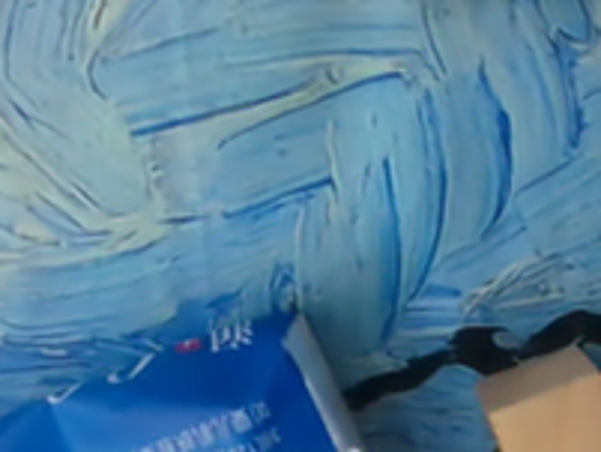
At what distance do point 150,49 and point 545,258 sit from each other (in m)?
0.12

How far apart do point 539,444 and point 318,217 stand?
3.20 inches

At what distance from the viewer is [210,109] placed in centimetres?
35.3

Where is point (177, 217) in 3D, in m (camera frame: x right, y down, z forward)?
(-0.033, -0.002, 0.358)

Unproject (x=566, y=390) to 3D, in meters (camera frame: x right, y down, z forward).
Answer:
(0.066, 0.041, 0.336)

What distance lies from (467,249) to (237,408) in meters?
0.08

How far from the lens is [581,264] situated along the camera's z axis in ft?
1.19

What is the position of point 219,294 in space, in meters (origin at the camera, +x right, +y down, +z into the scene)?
(-0.022, 0.018, 0.361)

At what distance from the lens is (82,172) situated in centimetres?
35.6

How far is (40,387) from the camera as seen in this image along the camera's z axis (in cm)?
36.4

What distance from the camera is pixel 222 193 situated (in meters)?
0.36

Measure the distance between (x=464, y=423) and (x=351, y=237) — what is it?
0.06m

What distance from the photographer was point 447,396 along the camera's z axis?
366 mm

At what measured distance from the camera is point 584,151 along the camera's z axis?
35.7cm

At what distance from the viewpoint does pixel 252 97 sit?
352mm

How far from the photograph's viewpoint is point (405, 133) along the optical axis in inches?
13.96

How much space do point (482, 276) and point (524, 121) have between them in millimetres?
43

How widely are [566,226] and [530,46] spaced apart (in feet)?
0.16
